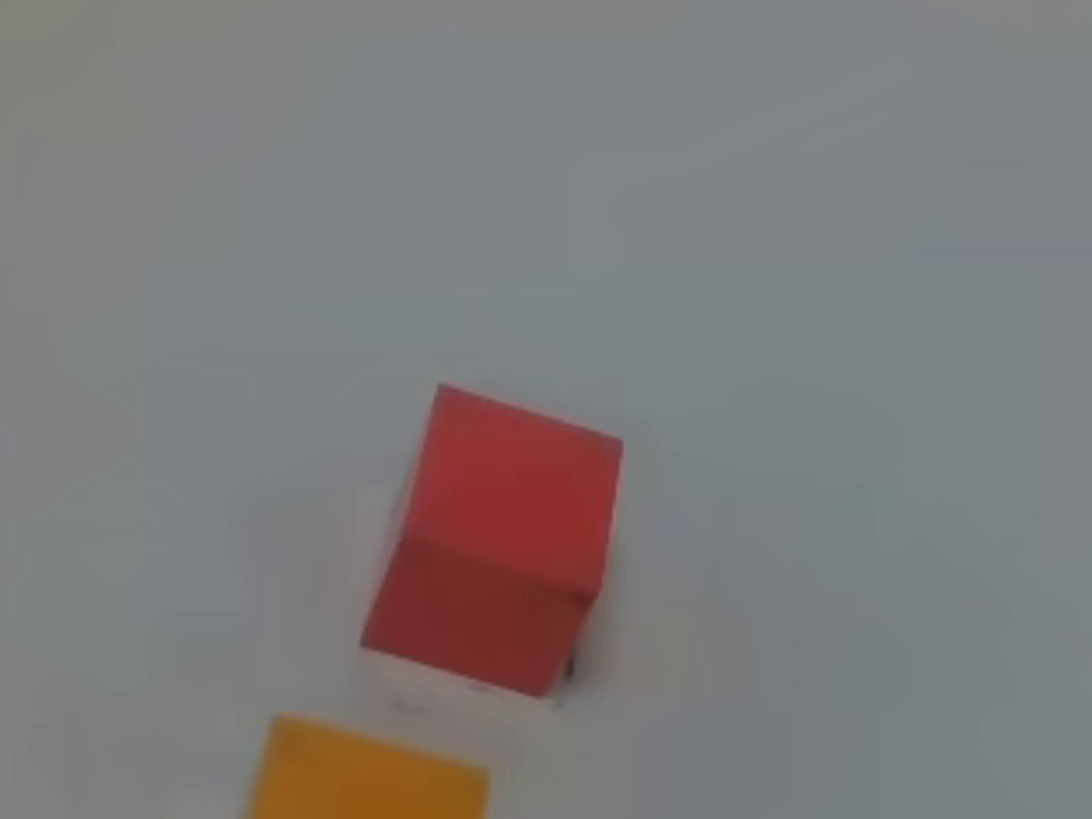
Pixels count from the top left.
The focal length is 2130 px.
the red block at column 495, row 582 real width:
4.0 centimetres
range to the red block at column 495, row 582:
40.5 centimetres
